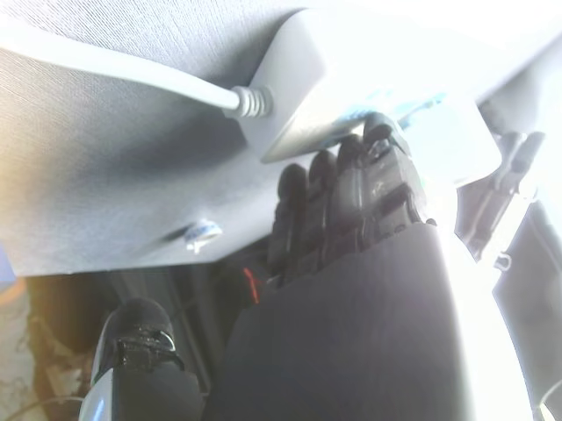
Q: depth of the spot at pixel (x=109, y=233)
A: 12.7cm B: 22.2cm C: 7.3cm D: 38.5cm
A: B: 22.2cm
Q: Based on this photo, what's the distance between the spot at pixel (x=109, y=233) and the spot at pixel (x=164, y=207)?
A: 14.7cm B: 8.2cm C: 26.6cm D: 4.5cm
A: D: 4.5cm
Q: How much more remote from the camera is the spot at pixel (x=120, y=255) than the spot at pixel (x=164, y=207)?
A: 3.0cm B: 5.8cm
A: B: 5.8cm
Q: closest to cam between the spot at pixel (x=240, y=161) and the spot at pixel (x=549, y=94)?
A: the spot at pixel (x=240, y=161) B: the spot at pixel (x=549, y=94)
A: A: the spot at pixel (x=240, y=161)
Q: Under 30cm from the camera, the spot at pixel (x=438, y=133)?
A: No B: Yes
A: B: Yes
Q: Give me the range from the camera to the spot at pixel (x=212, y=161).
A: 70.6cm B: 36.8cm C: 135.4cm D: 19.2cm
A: D: 19.2cm
